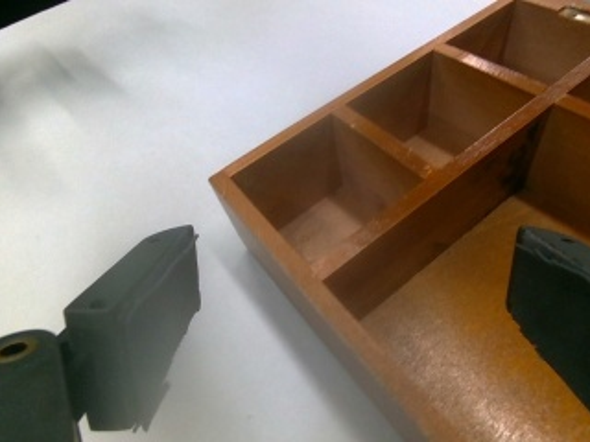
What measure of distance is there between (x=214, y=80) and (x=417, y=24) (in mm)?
160

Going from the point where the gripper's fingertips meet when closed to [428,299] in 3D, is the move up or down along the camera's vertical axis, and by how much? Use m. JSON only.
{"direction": "down", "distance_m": 0.027}

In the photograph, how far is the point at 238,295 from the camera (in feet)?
0.63

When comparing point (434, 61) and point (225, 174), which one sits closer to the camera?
point (225, 174)

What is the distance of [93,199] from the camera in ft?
0.84

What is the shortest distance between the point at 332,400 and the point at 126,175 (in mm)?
192

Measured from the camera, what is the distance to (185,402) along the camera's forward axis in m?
0.17

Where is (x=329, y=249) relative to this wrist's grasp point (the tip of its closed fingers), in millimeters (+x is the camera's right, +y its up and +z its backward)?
(2, -7, -80)

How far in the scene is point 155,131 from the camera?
286 millimetres

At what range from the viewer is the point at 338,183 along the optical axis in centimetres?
20.8

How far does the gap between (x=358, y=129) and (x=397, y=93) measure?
4.4cm

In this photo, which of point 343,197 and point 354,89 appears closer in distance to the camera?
point 354,89

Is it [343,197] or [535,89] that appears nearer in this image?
[535,89]

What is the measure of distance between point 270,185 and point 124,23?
1.108ft

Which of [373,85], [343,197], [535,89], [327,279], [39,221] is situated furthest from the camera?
[39,221]

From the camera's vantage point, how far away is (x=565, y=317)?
71mm

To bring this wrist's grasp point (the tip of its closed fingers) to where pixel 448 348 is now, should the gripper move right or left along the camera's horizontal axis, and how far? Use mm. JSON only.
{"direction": "right", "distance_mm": 45}

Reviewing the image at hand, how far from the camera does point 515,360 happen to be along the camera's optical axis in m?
0.15

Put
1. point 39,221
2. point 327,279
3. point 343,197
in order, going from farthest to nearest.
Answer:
point 39,221, point 343,197, point 327,279

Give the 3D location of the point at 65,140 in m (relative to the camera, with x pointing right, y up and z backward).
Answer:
(-0.169, 0.059, -0.304)

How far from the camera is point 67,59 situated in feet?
1.27

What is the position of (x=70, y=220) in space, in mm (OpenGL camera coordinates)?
(-136, 1, -250)

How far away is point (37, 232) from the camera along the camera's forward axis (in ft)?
0.82

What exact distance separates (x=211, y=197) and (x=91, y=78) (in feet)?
0.68

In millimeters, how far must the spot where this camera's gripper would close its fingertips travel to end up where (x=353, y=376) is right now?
66

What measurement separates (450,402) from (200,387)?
3.93 inches

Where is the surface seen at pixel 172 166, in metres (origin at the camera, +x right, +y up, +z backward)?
(-0.078, 0.035, -0.259)
